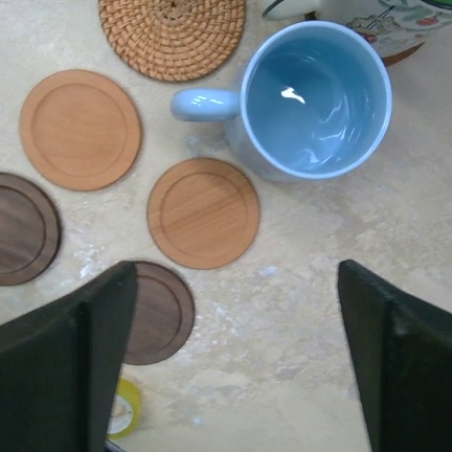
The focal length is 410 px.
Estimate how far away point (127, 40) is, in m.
0.304
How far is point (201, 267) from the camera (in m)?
0.337
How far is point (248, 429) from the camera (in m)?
0.371
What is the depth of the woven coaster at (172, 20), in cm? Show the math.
True size ≈ 10.5 cm
Edges: (102, 24), (243, 24)
Apparent size = 243 − 102 = 141 px
Depth = focal length × true size / apparent size = 410 × 10.5 / 141 = 30.5 cm
